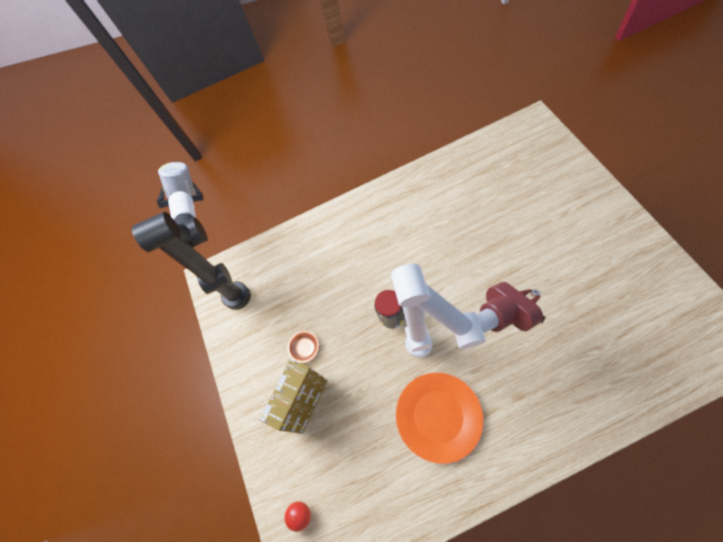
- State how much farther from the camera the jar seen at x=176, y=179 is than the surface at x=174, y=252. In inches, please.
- Around 9.0 in
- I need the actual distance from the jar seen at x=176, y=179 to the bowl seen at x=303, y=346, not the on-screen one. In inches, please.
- Around 24.6 in
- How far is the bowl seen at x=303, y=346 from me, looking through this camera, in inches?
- Around 48.6 in
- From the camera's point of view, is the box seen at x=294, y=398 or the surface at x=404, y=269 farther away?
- The box seen at x=294, y=398
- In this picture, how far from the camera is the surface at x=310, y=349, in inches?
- Around 48.3 in
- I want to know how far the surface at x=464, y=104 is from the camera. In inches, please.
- Around 97.9 in
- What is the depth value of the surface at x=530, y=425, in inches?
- Around 41.7 in
